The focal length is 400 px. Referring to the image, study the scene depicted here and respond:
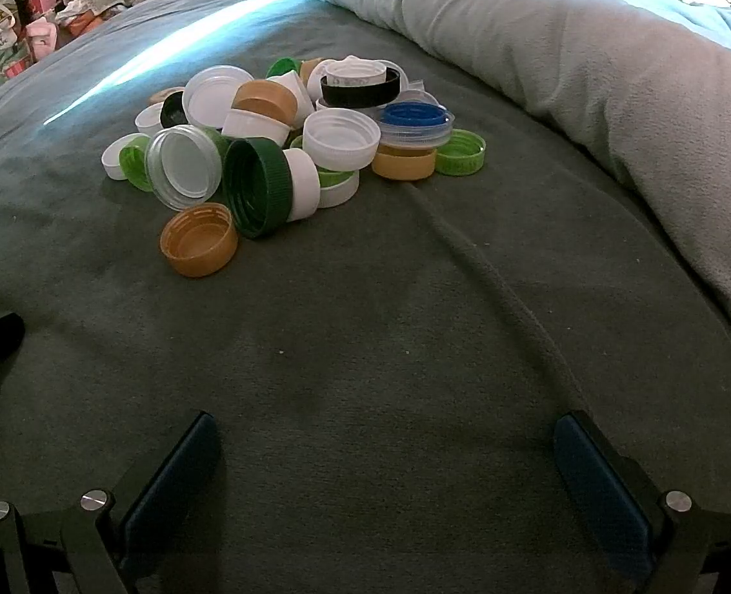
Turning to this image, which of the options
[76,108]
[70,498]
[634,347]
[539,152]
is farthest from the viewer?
[76,108]

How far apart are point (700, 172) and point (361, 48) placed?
0.967 ft

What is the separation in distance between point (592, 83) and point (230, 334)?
198mm

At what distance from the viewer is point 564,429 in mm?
91

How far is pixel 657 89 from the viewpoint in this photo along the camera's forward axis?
0.12 metres

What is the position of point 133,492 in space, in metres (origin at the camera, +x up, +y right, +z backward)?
(-0.041, -0.050, -0.066)

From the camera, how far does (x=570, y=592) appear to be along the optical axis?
70mm

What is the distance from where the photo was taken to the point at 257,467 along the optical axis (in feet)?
0.32

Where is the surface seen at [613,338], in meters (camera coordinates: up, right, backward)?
(-0.014, 0.083, -0.114)

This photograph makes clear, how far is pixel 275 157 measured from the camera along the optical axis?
0.14 meters

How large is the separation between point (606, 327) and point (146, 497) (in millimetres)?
141

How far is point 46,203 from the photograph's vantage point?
0.588 feet

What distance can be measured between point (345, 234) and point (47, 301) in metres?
0.14

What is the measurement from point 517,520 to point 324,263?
104 mm

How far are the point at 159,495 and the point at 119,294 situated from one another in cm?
9.5

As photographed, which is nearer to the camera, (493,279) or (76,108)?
(493,279)

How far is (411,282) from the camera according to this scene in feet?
0.44

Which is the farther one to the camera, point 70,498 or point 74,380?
point 74,380

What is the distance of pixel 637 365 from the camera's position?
107mm

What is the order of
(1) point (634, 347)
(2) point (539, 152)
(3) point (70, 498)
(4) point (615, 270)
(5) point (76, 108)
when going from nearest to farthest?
(3) point (70, 498)
(1) point (634, 347)
(4) point (615, 270)
(2) point (539, 152)
(5) point (76, 108)

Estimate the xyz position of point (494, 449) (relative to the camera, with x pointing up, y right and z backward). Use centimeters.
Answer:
(-4.1, 3.4, -9.7)

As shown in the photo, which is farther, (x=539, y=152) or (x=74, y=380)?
(x=539, y=152)

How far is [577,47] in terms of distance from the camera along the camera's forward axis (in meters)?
0.16
